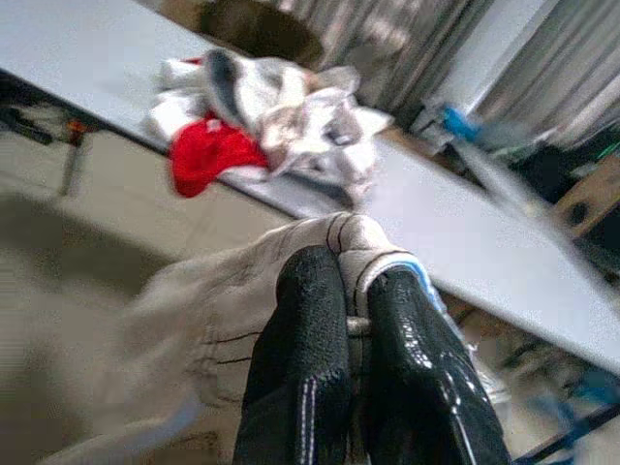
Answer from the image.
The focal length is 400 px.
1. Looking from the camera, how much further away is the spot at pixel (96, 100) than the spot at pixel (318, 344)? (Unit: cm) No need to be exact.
approximately 53 centimetres
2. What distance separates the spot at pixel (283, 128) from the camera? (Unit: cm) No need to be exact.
approximately 68 centimetres
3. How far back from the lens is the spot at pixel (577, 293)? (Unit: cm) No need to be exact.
approximately 97 centimetres
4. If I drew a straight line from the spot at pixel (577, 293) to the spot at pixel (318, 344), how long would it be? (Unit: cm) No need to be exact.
approximately 113 centimetres
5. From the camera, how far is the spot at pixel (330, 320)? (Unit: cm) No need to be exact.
approximately 7 centimetres
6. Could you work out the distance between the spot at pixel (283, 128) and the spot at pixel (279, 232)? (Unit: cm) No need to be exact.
approximately 58 centimetres
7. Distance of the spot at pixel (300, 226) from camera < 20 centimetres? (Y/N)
Y
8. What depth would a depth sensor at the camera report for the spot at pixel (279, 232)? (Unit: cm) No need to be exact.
approximately 14 centimetres
